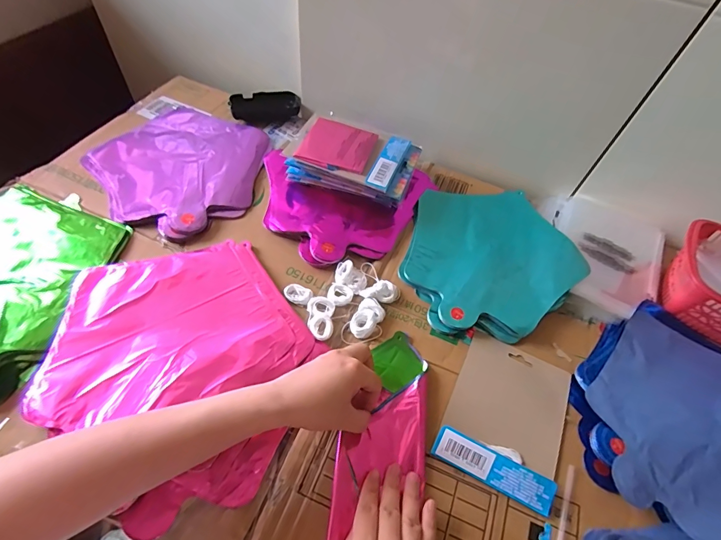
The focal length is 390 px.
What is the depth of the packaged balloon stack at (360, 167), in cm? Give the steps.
Edges: (287, 144), (412, 177)
Actual size ≈ 18.1 cm
Size in the image = √((412 - 287)² + (177 - 144)²) = 129 px
Distance from the camera = focal length · actual size / size in the image = 390 · 18.1 / 129 = 54.7 cm
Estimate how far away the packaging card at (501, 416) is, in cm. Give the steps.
Edges: (536, 358), (487, 485)
Actual size ≈ 13.9 cm
Size in the image = √((536 - 487)² + (485 - 358)²) = 136 px
Distance from the camera = focal length · actual size / size in the image = 390 · 13.9 / 136 = 39.9 cm
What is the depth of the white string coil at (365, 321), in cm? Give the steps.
Edges: (378, 302), (353, 335)
Actual size ≈ 4.7 cm
Size in the image = √((378 - 353)² + (335 - 302)²) = 41 px
Distance from the camera = focal length · actual size / size in the image = 390 · 4.7 / 41 = 44.7 cm
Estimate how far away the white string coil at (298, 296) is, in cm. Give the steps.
Edges: (283, 288), (310, 299)
Actual size ≈ 3.3 cm
Size in the image = √((310 - 283)² + (299 - 288)²) = 29 px
Distance from the camera = focal length · actual size / size in the image = 390 · 3.3 / 29 = 44.4 cm
